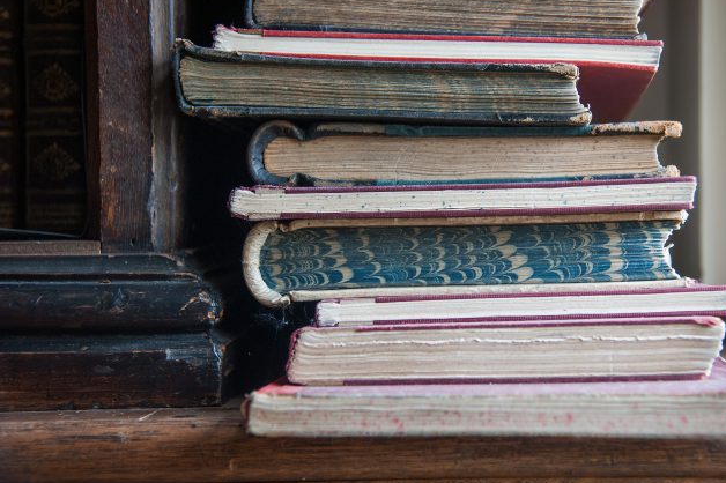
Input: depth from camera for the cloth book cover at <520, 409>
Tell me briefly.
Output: Roughly 280 mm.
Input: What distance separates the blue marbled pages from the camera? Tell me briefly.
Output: About 324 mm from the camera.
